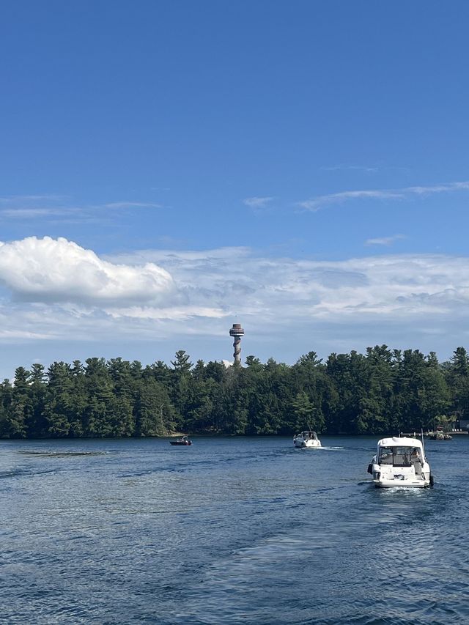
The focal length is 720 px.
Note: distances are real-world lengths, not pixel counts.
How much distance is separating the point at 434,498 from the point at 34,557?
35.0 meters

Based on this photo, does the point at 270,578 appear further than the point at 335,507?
No

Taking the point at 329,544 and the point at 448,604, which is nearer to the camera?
the point at 448,604

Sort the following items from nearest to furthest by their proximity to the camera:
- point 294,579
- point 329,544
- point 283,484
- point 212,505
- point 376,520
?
point 294,579
point 329,544
point 376,520
point 212,505
point 283,484

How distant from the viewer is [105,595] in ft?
107

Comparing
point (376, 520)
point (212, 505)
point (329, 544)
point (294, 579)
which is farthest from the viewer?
point (212, 505)

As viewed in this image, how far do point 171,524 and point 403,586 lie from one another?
21.2 meters

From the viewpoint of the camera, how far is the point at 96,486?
78.6 m

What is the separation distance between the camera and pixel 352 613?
96.7 feet

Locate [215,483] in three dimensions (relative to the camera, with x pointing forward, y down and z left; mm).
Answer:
(78312, 18628, 2030)

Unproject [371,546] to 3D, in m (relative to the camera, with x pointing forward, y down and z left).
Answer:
(41.91, 13.63, -7.99)

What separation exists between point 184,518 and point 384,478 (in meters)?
21.3

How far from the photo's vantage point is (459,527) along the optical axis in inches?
1881

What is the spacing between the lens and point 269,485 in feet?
248

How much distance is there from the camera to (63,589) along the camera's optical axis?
3372 cm

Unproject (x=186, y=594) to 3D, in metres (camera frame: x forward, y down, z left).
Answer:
(32.47, 12.71, 2.16)

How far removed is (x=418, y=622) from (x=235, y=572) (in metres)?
10.7

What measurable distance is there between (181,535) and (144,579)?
10.9 m

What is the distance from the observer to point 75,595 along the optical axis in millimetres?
32719

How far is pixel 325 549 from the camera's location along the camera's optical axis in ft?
136

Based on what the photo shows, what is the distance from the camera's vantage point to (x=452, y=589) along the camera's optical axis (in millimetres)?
32781

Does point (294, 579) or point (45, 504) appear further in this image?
point (45, 504)

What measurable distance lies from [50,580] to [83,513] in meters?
21.7
